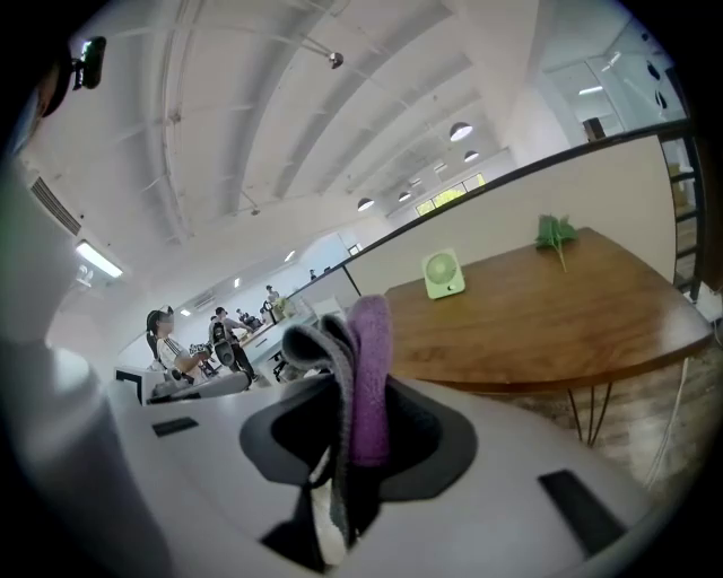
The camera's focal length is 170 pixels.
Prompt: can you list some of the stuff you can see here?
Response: there's a wooden table, a small green and white fan, a green leafy sprig, folded purple and grey cloths, some people and hanging lamps.

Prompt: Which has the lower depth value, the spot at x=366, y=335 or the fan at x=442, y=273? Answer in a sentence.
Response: Comparing the spot at x=366, y=335 with the fan at x=442, y=273, the nearer to the camera is the spot at x=366, y=335.

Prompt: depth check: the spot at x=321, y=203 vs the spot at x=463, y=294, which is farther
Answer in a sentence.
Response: In terms of distance to the camera, between the spot at x=321, y=203 and the spot at x=463, y=294 the larger belongs to the spot at x=321, y=203.

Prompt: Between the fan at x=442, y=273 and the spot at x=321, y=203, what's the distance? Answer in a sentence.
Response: The distance of the fan at x=442, y=273 from the spot at x=321, y=203 is about 5259 mm.

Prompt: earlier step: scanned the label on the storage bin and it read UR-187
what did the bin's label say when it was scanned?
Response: UR-187

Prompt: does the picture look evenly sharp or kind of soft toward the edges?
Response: soft and dark toward the edges

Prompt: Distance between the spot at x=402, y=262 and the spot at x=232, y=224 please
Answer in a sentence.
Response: A straight line from the spot at x=402, y=262 to the spot at x=232, y=224 would be 4543 mm long.

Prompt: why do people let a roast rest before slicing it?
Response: resting lets the juices settle back into the meat so it stays moist when you cut it.

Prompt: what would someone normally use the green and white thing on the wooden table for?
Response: blowing air to cool down

